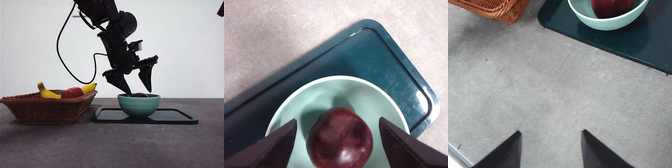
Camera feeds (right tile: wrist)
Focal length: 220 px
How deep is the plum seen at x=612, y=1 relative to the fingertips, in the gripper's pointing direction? Close to 0.232 m.
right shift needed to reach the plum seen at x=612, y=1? yes
